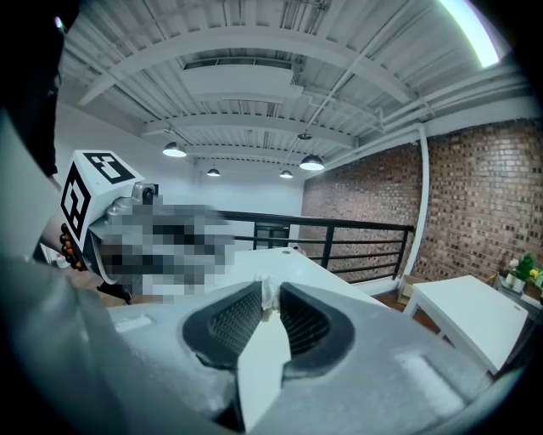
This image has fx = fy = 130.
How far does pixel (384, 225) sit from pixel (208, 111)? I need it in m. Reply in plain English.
Around 3.80 m, point to point.
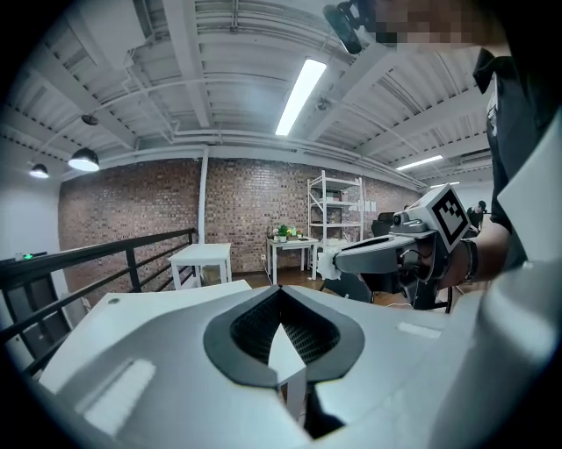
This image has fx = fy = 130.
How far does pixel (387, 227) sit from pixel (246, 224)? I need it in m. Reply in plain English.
Around 2.67 m, point to point.
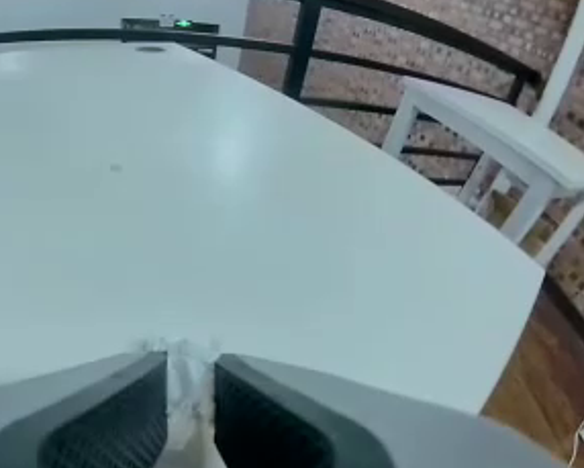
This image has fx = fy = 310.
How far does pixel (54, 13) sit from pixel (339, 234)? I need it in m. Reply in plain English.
Around 6.07 m, point to point.
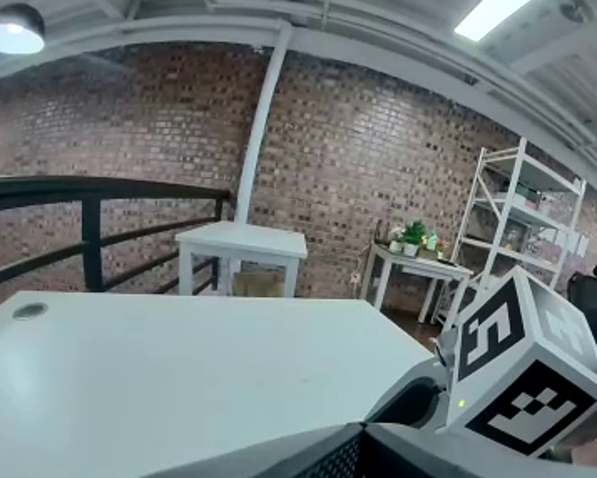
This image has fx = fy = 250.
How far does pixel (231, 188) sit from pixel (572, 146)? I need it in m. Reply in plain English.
Around 4.02 m, point to point.
